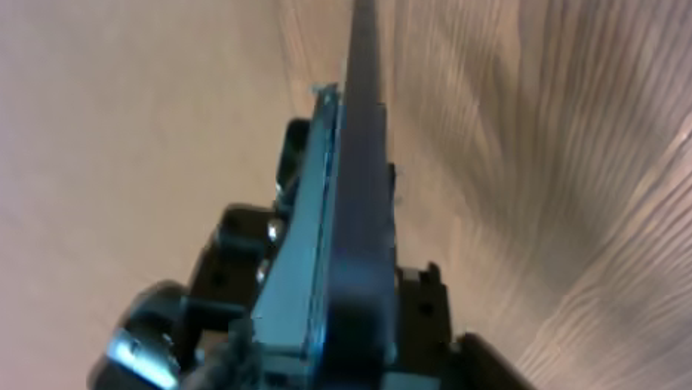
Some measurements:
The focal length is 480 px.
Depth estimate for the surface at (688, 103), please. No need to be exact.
Approx. 238 mm
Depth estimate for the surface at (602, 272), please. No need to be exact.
Approx. 356 mm
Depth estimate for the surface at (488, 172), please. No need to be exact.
Approx. 391 mm
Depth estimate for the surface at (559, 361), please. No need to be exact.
Approx. 472 mm
